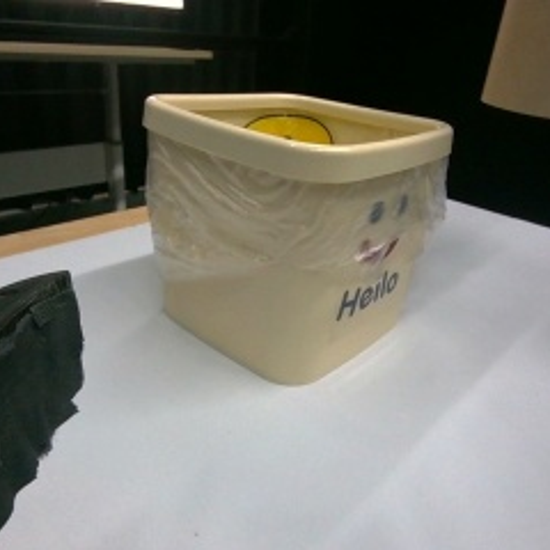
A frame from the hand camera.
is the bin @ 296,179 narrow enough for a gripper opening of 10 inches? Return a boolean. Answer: True
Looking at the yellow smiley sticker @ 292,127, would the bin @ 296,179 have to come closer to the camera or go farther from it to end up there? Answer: Farther.
